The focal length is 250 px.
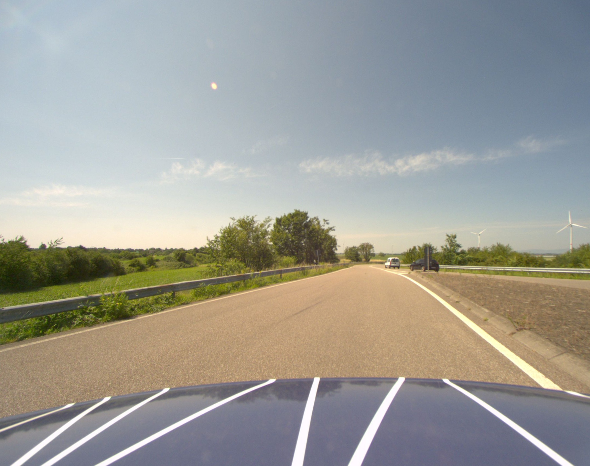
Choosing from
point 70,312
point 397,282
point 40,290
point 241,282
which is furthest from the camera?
point 40,290

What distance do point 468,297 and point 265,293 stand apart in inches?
299

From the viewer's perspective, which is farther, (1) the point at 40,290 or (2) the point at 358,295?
(1) the point at 40,290

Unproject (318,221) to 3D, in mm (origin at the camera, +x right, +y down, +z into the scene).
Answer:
(3889, -1861, 39534)

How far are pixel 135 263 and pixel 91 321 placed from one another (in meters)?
88.7

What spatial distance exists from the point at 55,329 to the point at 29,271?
5430 centimetres

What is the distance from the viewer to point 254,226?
25347mm

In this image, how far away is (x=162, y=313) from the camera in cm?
754

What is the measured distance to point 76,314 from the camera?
6267 millimetres

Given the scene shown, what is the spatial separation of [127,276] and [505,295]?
7383cm

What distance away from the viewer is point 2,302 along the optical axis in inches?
1313

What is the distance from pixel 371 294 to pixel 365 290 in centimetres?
120

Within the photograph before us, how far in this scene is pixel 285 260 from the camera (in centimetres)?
2704

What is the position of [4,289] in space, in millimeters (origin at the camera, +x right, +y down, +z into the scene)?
(-44628, 8912, 42652)

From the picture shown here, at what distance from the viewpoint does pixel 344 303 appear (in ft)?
25.8

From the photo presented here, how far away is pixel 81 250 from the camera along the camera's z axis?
192 ft

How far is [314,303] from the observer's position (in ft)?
26.1

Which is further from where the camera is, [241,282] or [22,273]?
[22,273]

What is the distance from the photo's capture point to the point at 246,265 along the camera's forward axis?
20.6 m

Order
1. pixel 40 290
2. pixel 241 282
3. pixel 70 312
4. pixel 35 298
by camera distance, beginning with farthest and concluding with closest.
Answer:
1. pixel 40 290
2. pixel 35 298
3. pixel 241 282
4. pixel 70 312

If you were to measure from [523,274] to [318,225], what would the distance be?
86.1 feet

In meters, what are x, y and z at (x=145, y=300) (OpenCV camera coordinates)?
(-4.45, 2.04, 7.88)

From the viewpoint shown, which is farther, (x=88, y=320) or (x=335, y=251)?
(x=335, y=251)
